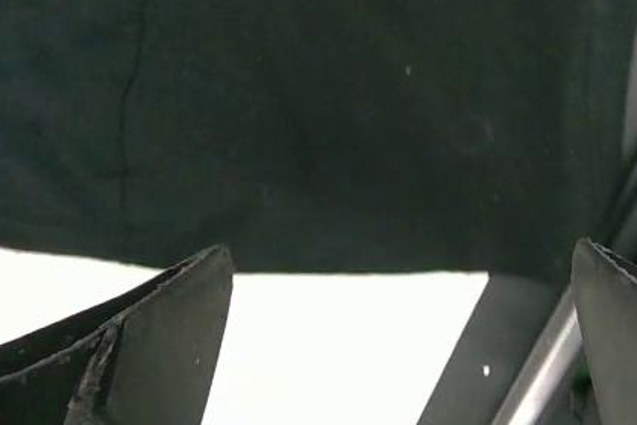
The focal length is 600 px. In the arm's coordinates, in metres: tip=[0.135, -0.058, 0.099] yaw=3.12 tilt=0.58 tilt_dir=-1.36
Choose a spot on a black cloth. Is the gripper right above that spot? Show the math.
Black cloth: at (304, 44)
Spot straight below the gripper: (436, 162)
Error right in the picture ≈ -0.050 m
Error up in the picture ≈ 0.045 m
Picture right, in the arm's axes = (cos(yaw), sin(yaw)) = (cos(3.12), sin(3.12)) = (-1.000, 0.022)
Picture up, in the arm's axes = (-sin(yaw), cos(yaw)) = (-0.022, -1.000)
Move = error right · picture right + error up · picture up = -0.050 · (-1.000, 0.022) + 0.045 · (-0.022, -1.000) = (0.049, -0.046) m
New position = tip + move = (0.135, -0.058) + (0.049, -0.046) = (0.184, -0.104) m
Distance to move = √(0.049² + (-0.046)²) = 0.067 m
Lined up (within 0.02 m)? 0.067 ≥ 0.02, so no
